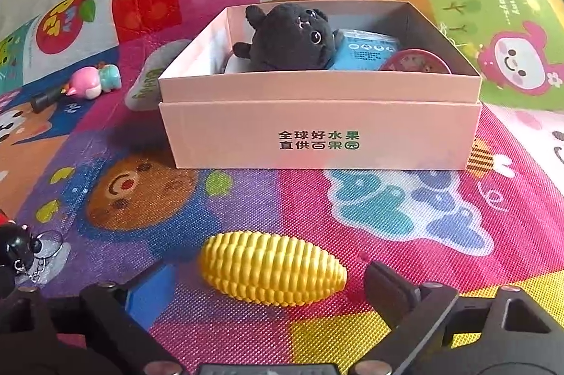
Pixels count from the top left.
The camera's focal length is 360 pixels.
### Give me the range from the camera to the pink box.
~8.4 inches

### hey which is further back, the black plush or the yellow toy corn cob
the black plush

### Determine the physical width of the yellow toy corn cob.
~1.1 inches

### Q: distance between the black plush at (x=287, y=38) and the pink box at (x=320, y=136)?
~3.6 inches

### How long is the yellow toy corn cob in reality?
~2.3 inches

